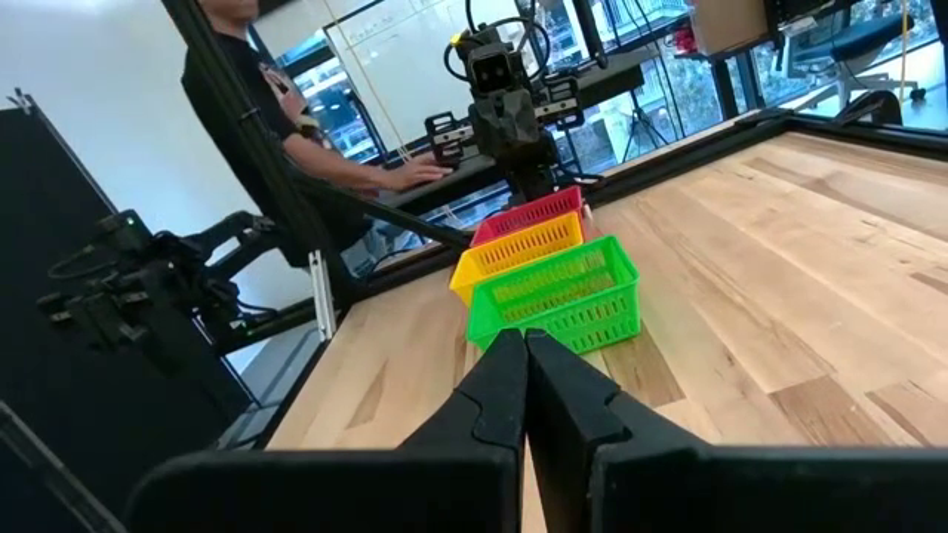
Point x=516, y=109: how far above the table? It's 0.192 m up.
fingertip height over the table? I'd estimate 0.190 m.
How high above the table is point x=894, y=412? Its height is 0.000 m.
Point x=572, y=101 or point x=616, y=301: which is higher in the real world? It's point x=572, y=101.
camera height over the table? The camera is at 0.249 m.
